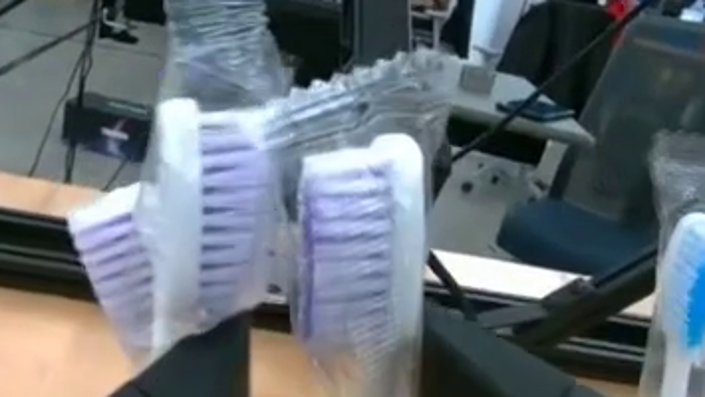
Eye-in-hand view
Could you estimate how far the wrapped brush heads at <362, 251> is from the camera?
About 9.6 centimeters

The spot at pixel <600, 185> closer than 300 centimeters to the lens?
Yes

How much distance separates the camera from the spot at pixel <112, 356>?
About 34.2 centimeters

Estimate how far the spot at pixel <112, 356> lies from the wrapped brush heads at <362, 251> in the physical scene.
About 29.2 centimeters

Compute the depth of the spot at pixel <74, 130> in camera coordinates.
About 285.0 centimeters

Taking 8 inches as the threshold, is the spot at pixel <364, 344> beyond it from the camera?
No

